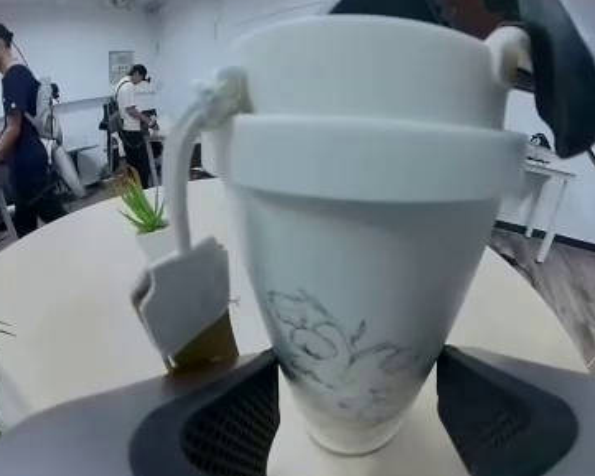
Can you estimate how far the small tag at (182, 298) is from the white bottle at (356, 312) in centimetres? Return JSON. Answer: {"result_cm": 4.4}
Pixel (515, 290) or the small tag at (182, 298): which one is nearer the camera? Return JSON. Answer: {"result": "small tag at (182, 298)"}
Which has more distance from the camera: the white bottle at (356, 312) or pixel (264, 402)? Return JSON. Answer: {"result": "pixel (264, 402)"}
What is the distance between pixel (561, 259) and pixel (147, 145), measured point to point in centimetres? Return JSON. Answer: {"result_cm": 491.3}
